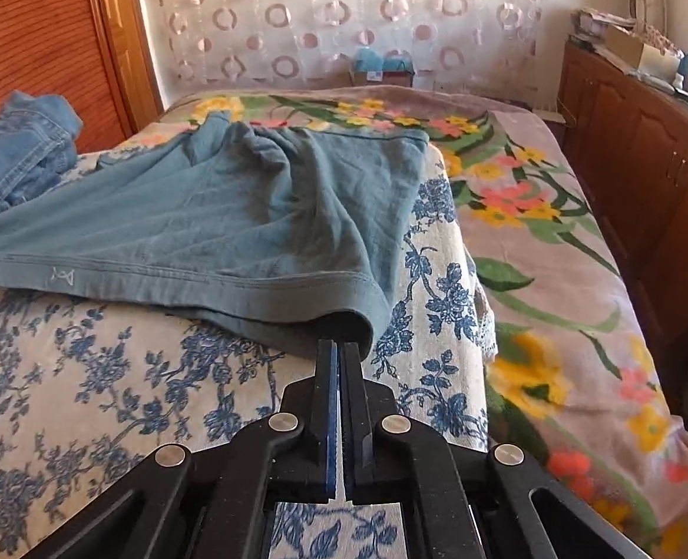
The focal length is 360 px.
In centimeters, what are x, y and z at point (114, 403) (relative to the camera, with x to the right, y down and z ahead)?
(-13.1, 7.4, 17.0)

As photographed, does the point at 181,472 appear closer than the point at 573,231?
Yes

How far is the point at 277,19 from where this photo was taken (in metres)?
1.61

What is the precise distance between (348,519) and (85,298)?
0.779ft

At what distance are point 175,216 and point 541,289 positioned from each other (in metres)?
0.57

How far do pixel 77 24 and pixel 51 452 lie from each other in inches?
54.50

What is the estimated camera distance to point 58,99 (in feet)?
1.09

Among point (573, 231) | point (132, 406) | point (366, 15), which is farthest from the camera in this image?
point (366, 15)

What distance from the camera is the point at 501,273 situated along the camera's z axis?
1.965 feet

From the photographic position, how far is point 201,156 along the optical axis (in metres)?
0.35

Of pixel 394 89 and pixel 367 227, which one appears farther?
pixel 394 89

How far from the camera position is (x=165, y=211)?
0.940 ft

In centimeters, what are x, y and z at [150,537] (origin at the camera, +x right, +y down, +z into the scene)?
(-3.2, 4.5, 4.4)

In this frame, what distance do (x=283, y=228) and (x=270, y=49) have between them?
2.00 metres

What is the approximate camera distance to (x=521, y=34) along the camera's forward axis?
1.43 meters

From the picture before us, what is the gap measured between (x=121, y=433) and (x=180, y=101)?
5.058 feet

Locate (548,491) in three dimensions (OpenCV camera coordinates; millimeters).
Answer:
(42, 44, 56)

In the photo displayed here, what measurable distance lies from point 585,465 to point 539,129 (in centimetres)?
108.5

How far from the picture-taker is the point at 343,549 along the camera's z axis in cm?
12.3

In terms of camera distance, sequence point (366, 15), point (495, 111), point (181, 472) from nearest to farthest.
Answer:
point (181, 472)
point (495, 111)
point (366, 15)

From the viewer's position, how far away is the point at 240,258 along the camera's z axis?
242 mm

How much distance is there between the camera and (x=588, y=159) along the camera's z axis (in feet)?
4.60

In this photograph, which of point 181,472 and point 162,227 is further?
point 162,227
